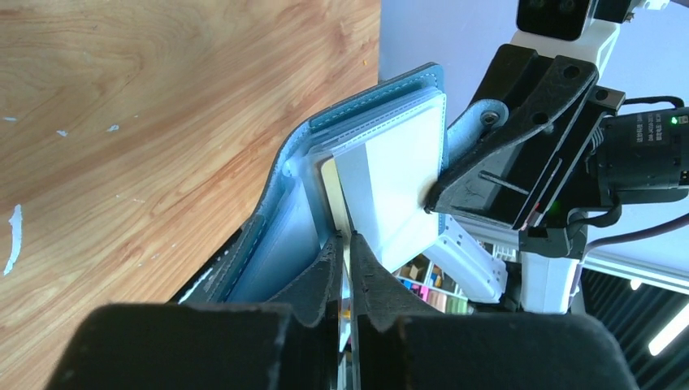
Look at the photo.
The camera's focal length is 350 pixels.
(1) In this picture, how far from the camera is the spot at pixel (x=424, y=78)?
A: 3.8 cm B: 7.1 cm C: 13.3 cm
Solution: C: 13.3 cm
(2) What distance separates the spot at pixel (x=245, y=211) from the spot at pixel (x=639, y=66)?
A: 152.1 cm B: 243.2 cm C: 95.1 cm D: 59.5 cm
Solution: D: 59.5 cm
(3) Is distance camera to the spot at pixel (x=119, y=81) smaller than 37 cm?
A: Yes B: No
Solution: A: Yes
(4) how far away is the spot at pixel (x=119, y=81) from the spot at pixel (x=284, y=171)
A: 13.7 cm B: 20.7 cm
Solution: A: 13.7 cm
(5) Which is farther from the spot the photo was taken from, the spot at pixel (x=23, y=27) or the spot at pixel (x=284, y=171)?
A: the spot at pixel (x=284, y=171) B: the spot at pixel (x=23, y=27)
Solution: B: the spot at pixel (x=23, y=27)
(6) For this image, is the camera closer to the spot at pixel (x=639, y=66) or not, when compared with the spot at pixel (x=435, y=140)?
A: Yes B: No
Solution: B: No
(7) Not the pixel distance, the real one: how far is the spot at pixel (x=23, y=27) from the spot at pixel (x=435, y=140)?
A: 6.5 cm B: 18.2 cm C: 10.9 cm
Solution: B: 18.2 cm
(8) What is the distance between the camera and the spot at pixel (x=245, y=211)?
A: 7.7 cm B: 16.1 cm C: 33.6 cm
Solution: C: 33.6 cm
